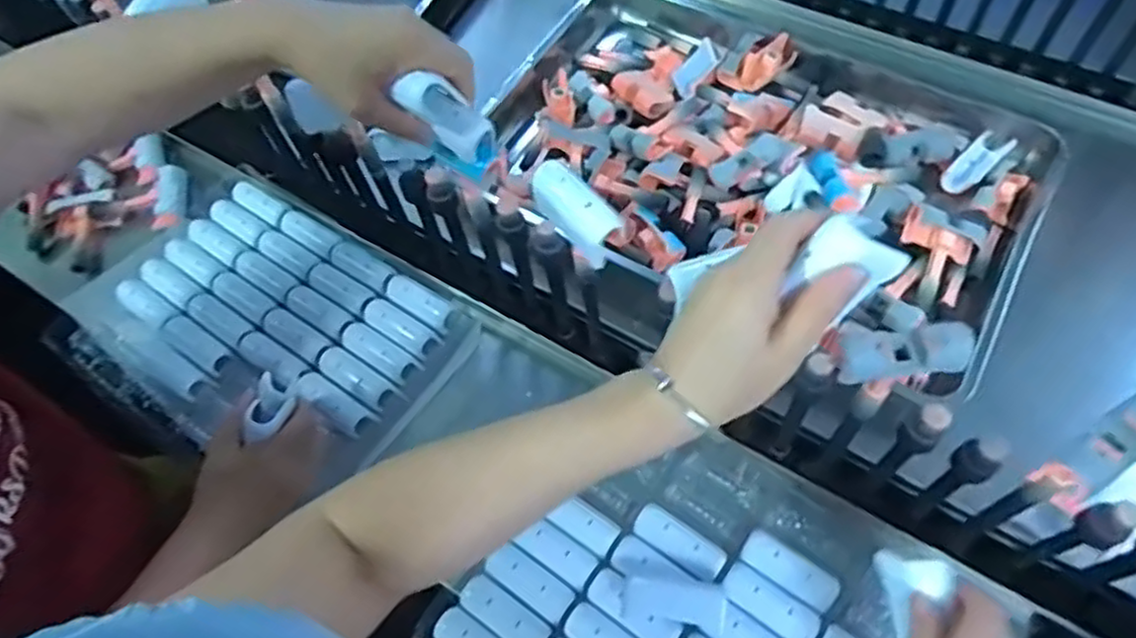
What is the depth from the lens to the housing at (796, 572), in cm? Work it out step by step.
Edge pixels: (746, 540), (835, 600)
True size across the view ≈ 8.4 cm
Size in the image = √((835 − 746)² + (600 − 540)²) = 107 px
Focal length ≈ 720 px
Depth = focal length × true size ÷ size in the image = 720 × 8.4 ÷ 107 = 56.5 cm
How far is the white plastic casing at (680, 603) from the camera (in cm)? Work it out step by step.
Edge pixels: (622, 591), (726, 615)
True size across the view ≈ 8.0 cm
Size in the image = √((726 − 622)² + (615 − 591)²) = 107 px
Depth = focal length × true size ÷ size in the image = 720 × 8.0 ÷ 107 = 53.8 cm
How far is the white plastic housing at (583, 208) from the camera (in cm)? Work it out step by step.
Edge pixels: (531, 175), (605, 253)
True size across the view ≈ 7.3 cm
Size in the image = √((605 − 531)² + (253 − 175)²) = 108 px
Depth = focal length × true size ÷ size in the image = 720 × 7.3 ÷ 108 = 48.7 cm
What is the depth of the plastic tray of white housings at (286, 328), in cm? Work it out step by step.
Edge pixels: (152, 242), (388, 446)
True size across the view ≈ 30.5 cm
Size in the image = √((388 − 152)² + (446 − 242)²) = 312 px
Depth = focal length × true size ÷ size in the image = 720 × 30.5 ÷ 312 = 70.4 cm
